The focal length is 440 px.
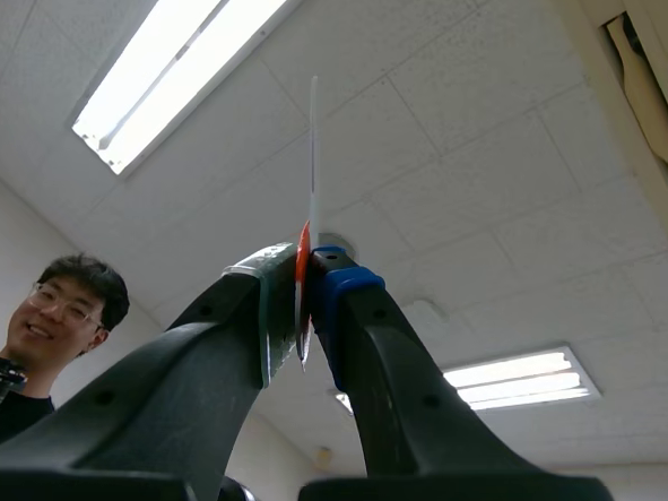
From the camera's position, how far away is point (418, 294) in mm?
1619

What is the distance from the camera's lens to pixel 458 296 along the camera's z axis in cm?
155.8

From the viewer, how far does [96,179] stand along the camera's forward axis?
186.5 cm

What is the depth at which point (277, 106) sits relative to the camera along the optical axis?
52.00 inches

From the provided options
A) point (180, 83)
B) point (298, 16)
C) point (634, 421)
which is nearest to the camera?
point (298, 16)

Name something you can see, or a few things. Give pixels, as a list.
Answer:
- white disc [312, 149]

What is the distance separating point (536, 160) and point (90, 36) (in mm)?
1409

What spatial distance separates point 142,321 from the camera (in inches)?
97.16

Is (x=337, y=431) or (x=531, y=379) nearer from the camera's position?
(x=531, y=379)

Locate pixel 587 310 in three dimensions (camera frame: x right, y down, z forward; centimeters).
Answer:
(82.0, 19.4, 139.6)

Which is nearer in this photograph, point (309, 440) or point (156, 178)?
point (156, 178)

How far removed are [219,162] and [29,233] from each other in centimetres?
130.3

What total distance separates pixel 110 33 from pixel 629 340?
193.7 centimetres

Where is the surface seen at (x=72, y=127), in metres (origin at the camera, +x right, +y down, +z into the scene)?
(-1.006, -0.475, 1.717)

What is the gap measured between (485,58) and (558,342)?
102.1cm

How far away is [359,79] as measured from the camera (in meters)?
1.18

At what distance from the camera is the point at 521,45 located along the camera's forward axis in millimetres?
991

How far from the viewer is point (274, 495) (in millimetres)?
2644
